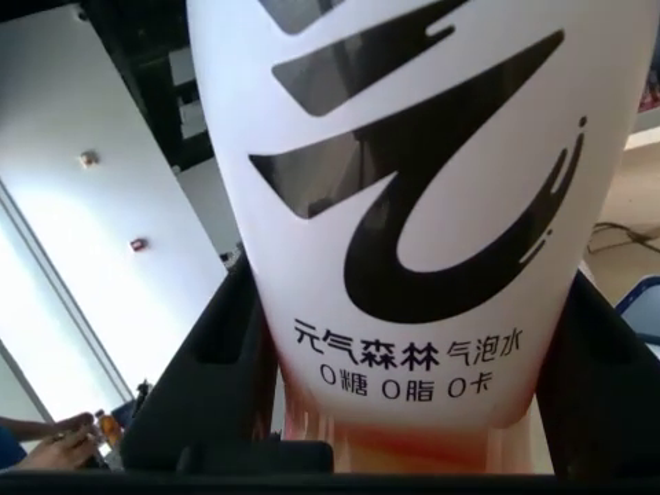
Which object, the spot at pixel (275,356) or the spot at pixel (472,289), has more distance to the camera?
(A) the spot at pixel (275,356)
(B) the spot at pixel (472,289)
A
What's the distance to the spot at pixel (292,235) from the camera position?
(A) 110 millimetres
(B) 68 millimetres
B
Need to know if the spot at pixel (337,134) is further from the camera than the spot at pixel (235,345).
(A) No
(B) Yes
A
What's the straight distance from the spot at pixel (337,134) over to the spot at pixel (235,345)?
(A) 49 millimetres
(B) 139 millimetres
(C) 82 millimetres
A
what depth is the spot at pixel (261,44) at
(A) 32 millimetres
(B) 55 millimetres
B
